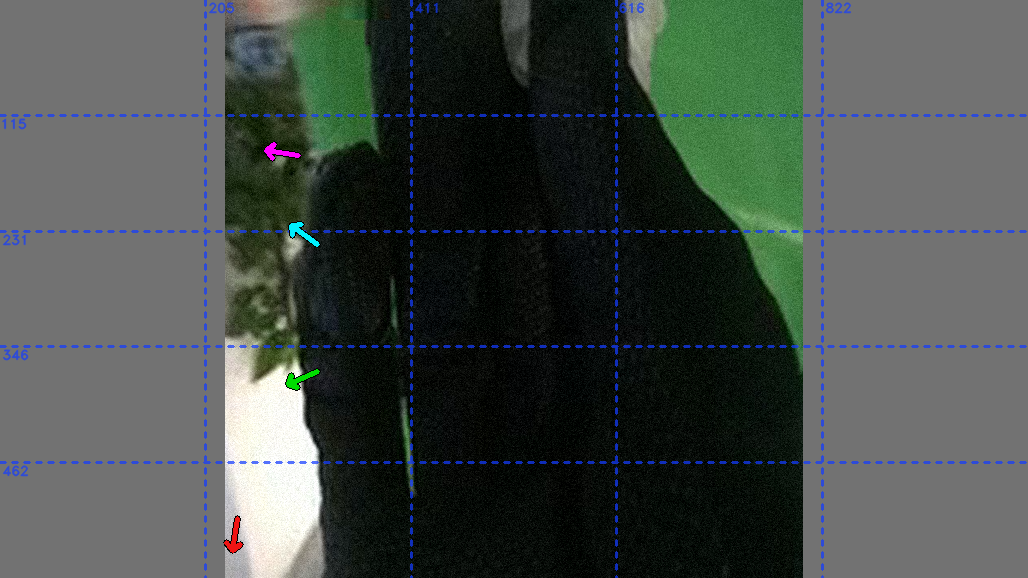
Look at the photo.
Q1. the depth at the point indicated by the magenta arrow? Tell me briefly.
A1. Roughly 2.45 metres from the viewpoint.

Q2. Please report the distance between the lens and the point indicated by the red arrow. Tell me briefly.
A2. 2.41 metres from the camera.

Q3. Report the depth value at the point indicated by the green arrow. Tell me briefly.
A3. Around 2.84 metres.

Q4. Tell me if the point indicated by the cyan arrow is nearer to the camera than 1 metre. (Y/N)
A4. N.

